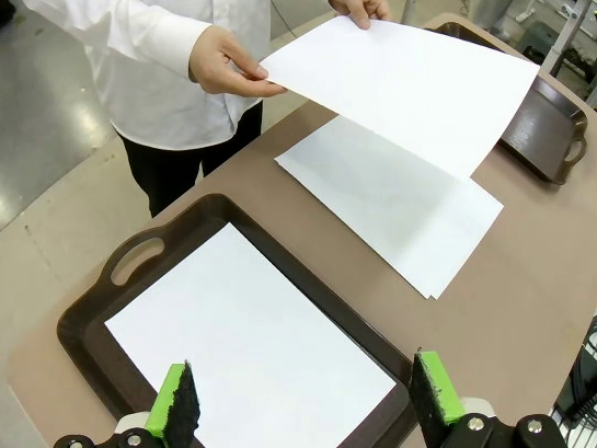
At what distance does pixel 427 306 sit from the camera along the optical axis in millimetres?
490

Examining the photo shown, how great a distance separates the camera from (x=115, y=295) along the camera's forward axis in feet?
1.51

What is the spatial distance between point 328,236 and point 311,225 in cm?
2.7

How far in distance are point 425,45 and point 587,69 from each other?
9.651 feet

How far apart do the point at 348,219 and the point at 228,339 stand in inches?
8.98

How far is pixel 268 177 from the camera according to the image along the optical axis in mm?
567

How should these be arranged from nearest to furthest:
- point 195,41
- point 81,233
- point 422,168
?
point 195,41
point 422,168
point 81,233

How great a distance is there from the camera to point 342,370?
44.1cm

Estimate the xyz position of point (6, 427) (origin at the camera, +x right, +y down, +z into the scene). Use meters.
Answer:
(-1.050, 0.705, 0.995)

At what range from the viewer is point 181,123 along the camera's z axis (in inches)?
23.98

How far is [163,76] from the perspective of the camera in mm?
525

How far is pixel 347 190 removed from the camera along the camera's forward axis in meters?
0.56

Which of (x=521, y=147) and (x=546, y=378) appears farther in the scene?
(x=521, y=147)

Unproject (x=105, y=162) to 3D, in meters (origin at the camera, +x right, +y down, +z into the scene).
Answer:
(-0.818, -0.275, 1.538)

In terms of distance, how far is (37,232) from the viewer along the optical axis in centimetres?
136.2

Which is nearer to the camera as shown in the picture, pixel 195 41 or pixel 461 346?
pixel 195 41

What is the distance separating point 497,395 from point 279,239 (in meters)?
0.36

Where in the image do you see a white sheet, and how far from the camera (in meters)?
[250,358], 0.440 meters
